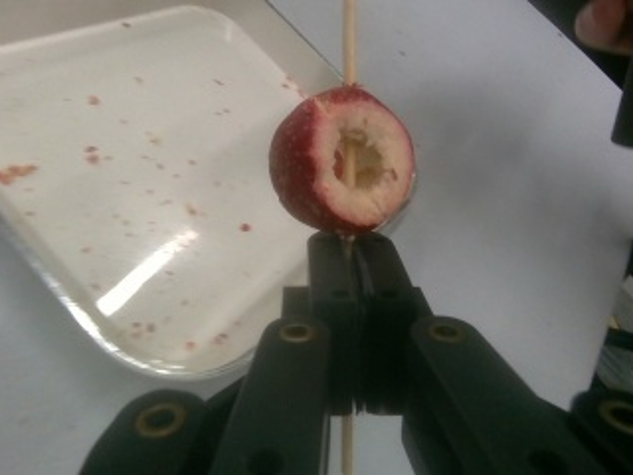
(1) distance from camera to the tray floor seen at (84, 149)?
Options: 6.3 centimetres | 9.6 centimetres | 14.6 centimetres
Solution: 14.6 centimetres
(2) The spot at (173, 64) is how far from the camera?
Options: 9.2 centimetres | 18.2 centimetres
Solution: 18.2 centimetres
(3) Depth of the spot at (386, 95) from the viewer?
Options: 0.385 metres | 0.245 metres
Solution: 0.245 metres
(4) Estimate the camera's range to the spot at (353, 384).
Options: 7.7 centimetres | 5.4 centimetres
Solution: 7.7 centimetres
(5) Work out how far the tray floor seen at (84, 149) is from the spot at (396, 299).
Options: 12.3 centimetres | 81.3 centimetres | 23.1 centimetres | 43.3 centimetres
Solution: 12.3 centimetres
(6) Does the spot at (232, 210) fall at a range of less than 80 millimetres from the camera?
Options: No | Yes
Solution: No
